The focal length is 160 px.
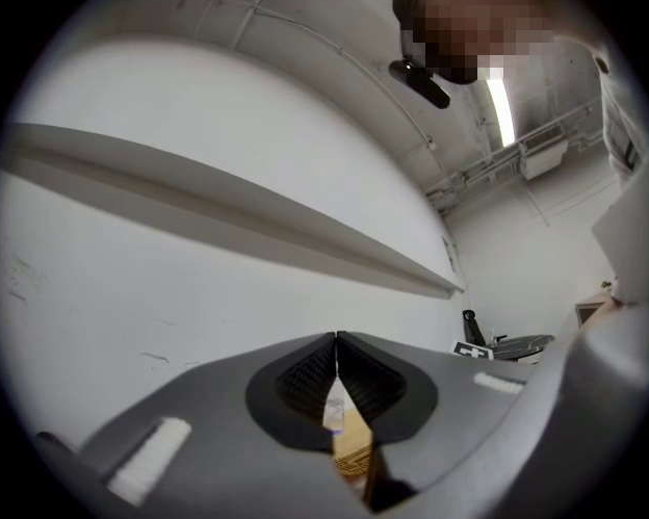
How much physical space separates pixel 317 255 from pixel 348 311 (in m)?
0.291

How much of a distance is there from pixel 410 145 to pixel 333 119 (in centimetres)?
121.9

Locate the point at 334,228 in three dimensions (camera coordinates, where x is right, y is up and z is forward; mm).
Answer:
(39, 125, 617)

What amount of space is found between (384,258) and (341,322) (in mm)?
467

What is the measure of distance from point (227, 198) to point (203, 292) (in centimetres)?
30.8

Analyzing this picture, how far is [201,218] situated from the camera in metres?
0.434

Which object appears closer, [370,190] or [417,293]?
[370,190]

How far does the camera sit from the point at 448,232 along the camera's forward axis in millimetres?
2630

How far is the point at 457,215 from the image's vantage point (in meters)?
2.583

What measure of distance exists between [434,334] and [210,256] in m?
1.735

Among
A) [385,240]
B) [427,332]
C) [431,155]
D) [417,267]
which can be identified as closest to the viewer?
[385,240]

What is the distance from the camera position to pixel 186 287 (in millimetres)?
359

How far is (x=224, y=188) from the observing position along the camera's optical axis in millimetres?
415

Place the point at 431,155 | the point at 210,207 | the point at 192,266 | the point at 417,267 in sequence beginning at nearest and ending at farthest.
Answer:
the point at 192,266, the point at 210,207, the point at 417,267, the point at 431,155

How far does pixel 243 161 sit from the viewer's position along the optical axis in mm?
405

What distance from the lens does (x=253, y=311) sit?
454mm

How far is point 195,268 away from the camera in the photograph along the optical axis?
0.388m

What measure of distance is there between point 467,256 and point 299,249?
3247 millimetres

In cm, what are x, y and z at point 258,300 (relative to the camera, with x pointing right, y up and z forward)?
(-21.3, -13.0, 47.6)

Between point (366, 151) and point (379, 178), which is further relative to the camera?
point (366, 151)

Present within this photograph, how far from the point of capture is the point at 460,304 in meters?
1.931

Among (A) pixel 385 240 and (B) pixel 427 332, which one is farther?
(B) pixel 427 332

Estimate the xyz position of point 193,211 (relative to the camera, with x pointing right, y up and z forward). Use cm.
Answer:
(-43.4, 15.8, 42.4)
